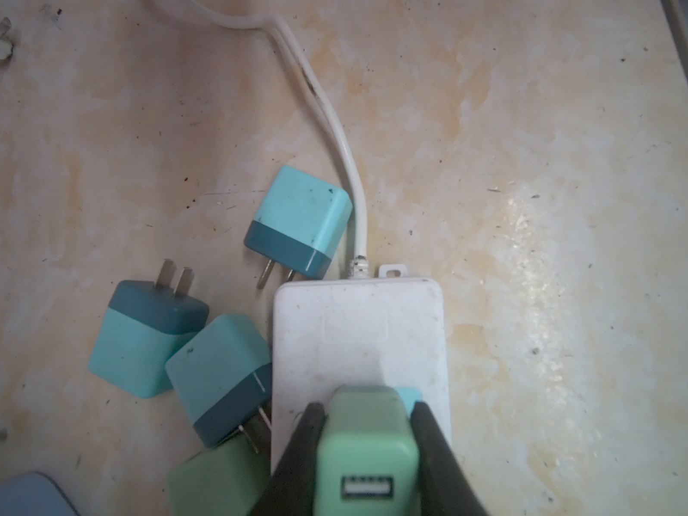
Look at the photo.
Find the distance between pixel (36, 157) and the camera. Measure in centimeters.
~21.6 centimeters

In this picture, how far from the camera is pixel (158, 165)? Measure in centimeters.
~19.6 centimeters

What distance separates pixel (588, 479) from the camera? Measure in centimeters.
~12.8 centimeters

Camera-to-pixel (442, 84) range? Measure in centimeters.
~16.6 centimeters

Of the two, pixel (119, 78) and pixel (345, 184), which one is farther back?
pixel (119, 78)

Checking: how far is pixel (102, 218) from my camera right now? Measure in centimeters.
~19.9 centimeters

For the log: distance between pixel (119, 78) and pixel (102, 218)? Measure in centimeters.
~9.2 centimeters

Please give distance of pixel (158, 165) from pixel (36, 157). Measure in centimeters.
~9.3 centimeters

